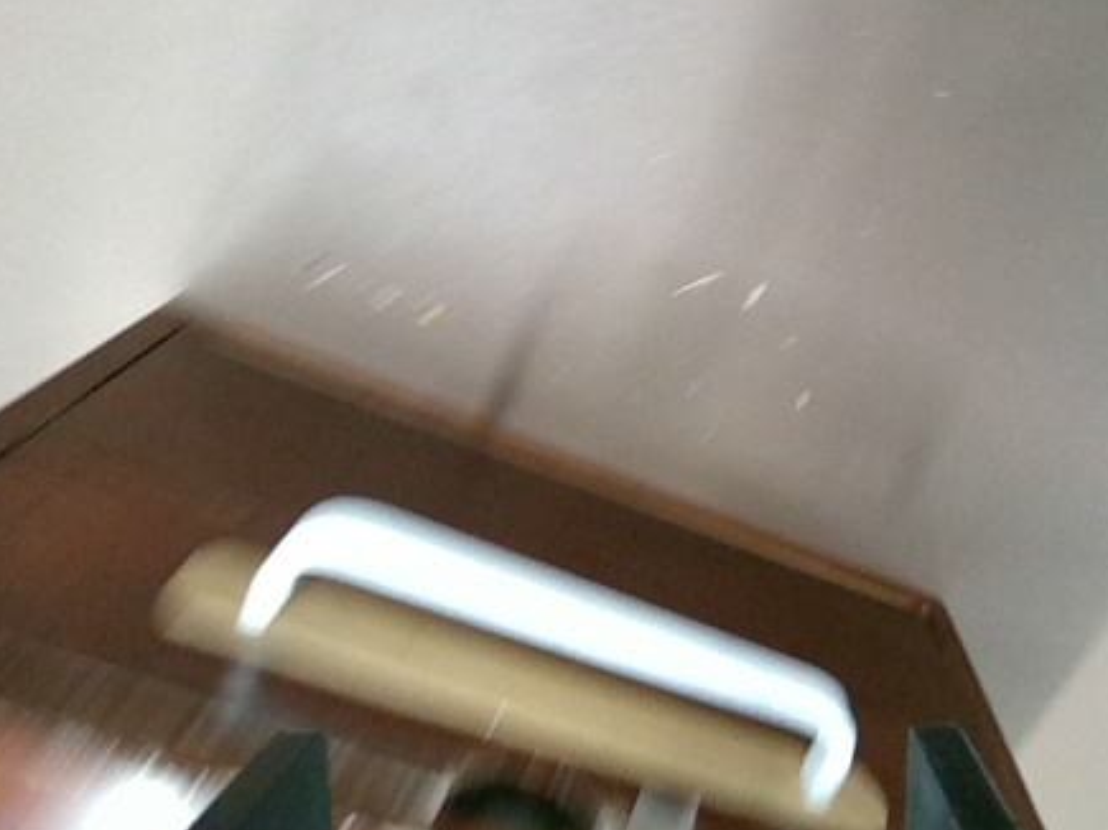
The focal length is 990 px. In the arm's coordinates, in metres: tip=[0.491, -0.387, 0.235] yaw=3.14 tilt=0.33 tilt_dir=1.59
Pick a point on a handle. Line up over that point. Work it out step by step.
Handle: at (352, 541)
Where the gripper would land: (651, 301)
Gap right in the picture ≈ -0.071 m
Gap up in the picture ≈ -0.006 m
Picture right, in the arm's axes = (cos(yaw), sin(yaw)) = (cos(3.14), sin(3.14)) = (-1.000, 0.002)
Picture up, in the arm's axes = (-sin(yaw), cos(yaw)) = (-0.002, -1.000)
Move = gap right · picture right + gap up · picture up = -0.071 · (-1.000, 0.002) + (-0.006) · (-0.002, -1.000) = (0.071, 0.006) m
Target = tip + move = (0.491, -0.387) + (0.071, 0.006) = (0.562, -0.381) m
Length of the move = √(0.071² + 0.006²) = 0.071 m
Lined up already (within 0.02 m)? 0.071 ≥ 0.02, so no
